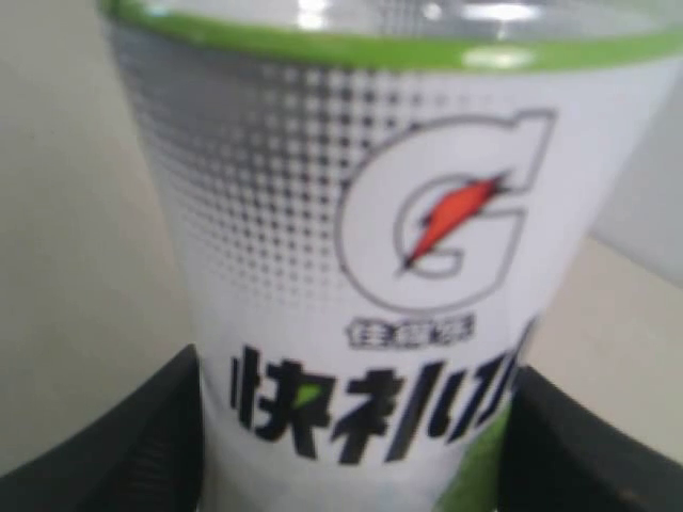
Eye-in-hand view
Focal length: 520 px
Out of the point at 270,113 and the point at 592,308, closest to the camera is the point at 270,113.
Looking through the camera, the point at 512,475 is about 0.094 m away.
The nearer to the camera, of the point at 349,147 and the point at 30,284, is the point at 349,147.
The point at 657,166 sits 0.279 m from the camera.
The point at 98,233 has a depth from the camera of 0.256 m.
